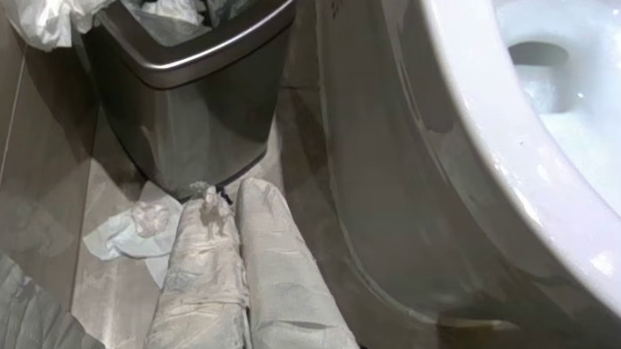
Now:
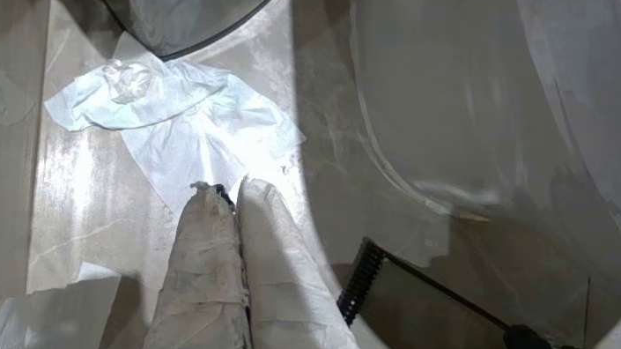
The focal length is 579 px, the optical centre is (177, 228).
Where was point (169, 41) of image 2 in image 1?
[184, 188]
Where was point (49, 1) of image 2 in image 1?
[90, 162]
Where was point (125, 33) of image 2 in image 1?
[149, 181]
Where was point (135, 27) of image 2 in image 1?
[157, 177]
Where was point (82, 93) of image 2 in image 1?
[113, 229]
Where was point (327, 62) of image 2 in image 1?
[313, 201]
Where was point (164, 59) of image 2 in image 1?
[180, 201]
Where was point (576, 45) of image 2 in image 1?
[440, 131]
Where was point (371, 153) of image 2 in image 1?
[356, 272]
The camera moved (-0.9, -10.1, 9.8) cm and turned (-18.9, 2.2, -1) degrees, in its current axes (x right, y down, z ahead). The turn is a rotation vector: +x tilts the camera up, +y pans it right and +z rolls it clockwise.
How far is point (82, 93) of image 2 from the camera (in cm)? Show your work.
Same point in image 1: (113, 229)
Lens distortion: small
Corrected for the turn = (113, 229) rotated by (18.9, -2.2, 1) degrees = (88, 29)
Parallax in y = 29 − 93 = -64 px
Pixels from centre = 29 − 228 = -199 px
Depth = (focal length × move down − pixels from centre × move ahead) ÷ parallax = (579 × (-10.1) − (-199) × 9.8) ÷ (-64) = (-5847.9 − (-1950.2)) ÷ (-64) = -3897.7 ÷ (-64) = 60.9 cm
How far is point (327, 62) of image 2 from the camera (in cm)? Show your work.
Same point in image 1: (313, 201)
Lens distortion: small
Corrected for the turn = (313, 201) rotated by (18.9, -2.2, 1) degrees = (301, 3)
Parallax in y = 3 − 62 = -59 px
Pixels from centre = 3 − 228 = -225 px
Depth = (focal length × move down − pixels from centre × move ahead) ÷ parallax = (579 × (-10.1) − (-225) × 9.8) ÷ (-59) = (-5847.9 − (-2205)) ÷ (-59) = -3642.9 ÷ (-59) = 61.7 cm
